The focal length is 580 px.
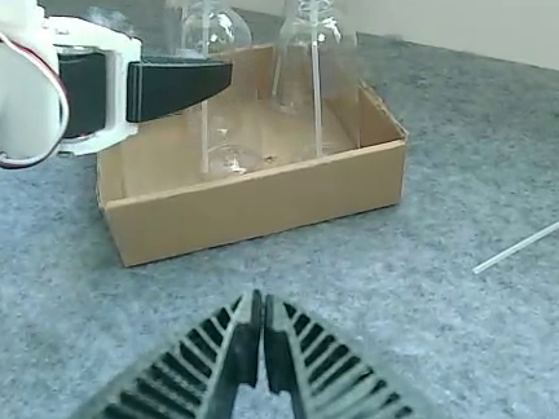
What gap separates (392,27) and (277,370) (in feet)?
1.403

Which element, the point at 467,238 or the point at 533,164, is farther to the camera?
the point at 533,164

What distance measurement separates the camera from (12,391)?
0.249 metres

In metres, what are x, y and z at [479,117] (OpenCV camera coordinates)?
(0.134, -0.062, 0.385)

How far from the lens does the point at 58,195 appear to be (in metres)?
0.354

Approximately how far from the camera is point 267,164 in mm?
359

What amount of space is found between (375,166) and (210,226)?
9.0 centimetres

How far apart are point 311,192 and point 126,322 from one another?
10.8cm

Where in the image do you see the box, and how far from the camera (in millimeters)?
(251, 194), 288 millimeters

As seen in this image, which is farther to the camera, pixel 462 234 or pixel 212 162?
pixel 212 162

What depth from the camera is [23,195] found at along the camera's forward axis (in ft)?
1.170

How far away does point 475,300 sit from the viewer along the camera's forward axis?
0.264m

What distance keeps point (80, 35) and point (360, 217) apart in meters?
0.170

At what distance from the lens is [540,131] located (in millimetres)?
364

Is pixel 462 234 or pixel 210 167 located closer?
pixel 462 234

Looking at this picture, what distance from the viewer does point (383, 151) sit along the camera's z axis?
292 mm

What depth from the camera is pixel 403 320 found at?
0.259m

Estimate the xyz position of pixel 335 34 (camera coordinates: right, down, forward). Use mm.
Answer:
(29, -91, 299)
